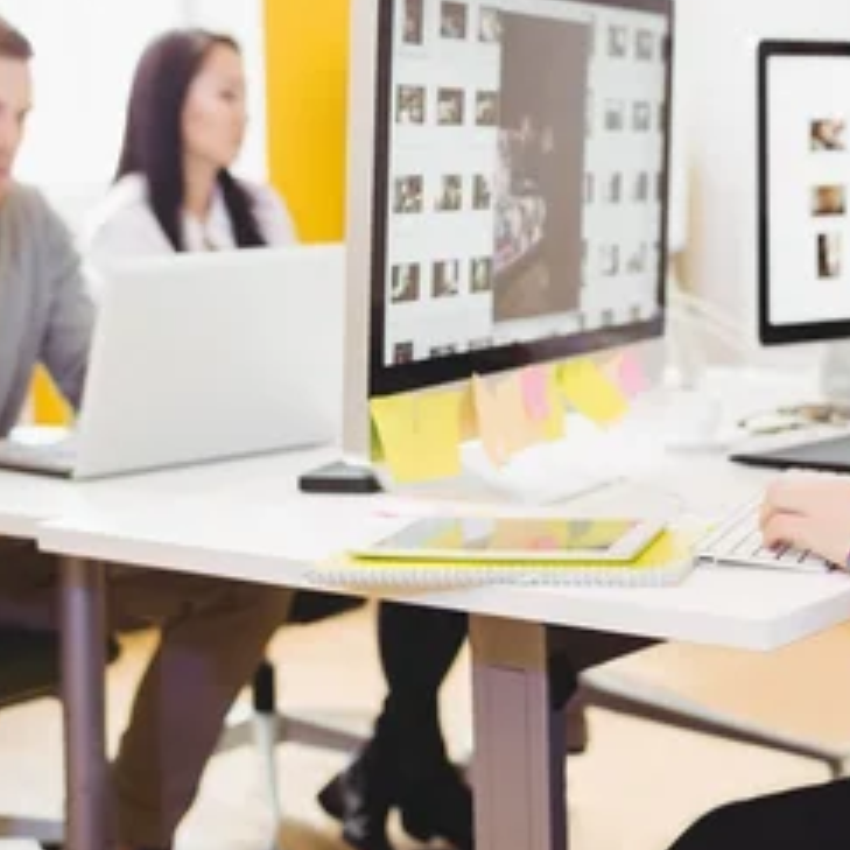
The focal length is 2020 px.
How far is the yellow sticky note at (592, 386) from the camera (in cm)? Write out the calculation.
Edge pixels: (561, 392), (624, 392)
Physical size ≈ 7.0 cm
Size in the image = 624 − 561 = 63 px
Distance = focal length × physical size / size in the image = 2020 × 7.0 / 63 = 224.4 cm
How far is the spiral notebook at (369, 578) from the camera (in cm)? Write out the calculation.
Edge pixels: (327, 586), (696, 553)
Physical size ≈ 28.4 cm
Size in the image = √((696 − 327)² + (586 − 553)²) = 370 px
Distance = focal length × physical size / size in the image = 2020 × 28.4 / 370 = 155.0 cm
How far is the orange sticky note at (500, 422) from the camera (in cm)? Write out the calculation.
Edge pixels: (492, 375), (507, 459)
Physical size ≈ 8.6 cm
Size in the image = √((507 − 492)² + (459 − 375)²) = 85 px
Distance = focal length × physical size / size in the image = 2020 × 8.6 / 85 = 204.4 cm
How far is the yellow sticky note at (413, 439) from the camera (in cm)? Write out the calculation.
Edge pixels: (422, 389), (422, 482)
Physical size ≈ 8.8 cm
Size in the image = 482 − 389 = 93 px
Distance = focal length × physical size / size in the image = 2020 × 8.8 / 93 = 191.1 cm
